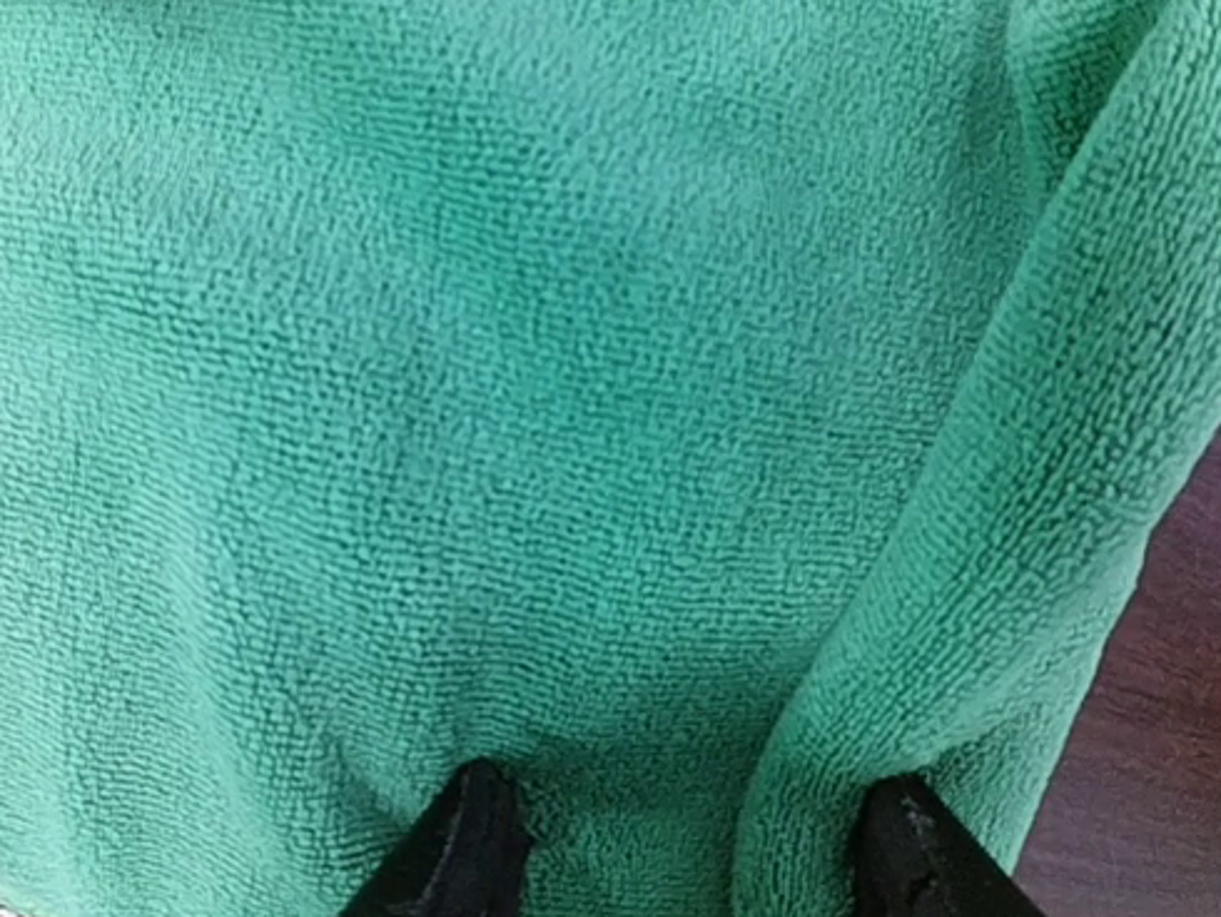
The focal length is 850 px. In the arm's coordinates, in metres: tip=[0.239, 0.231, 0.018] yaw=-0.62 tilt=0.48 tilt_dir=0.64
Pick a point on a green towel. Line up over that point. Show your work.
Green towel: pixel (611, 312)
Spot straight below the gripper: (683, 803)
Gap right in the picture ≈ -0.007 m
Gap up in the picture ≈ 0.059 m
Picture right, in the arm's axes = (cos(yaw), sin(yaw)) = (cos(-0.62), sin(-0.62)) = (0.814, -0.581)
Picture up, in the arm's axes = (-sin(yaw), cos(yaw)) = (0.581, 0.814)
Move = gap right × picture right + gap up × picture up = -0.007 × (0.814, -0.581) + 0.059 × (0.581, 0.814) = (0.029, 0.052) m
Goal = tip + move = (0.239, 0.231) + (0.029, 0.052) = (0.268, 0.283) m
Length of the move = √(0.029² + 0.052²) = 0.060 m
Already lined up (within 0.02 m)? 0.060 ≥ 0.02, so no
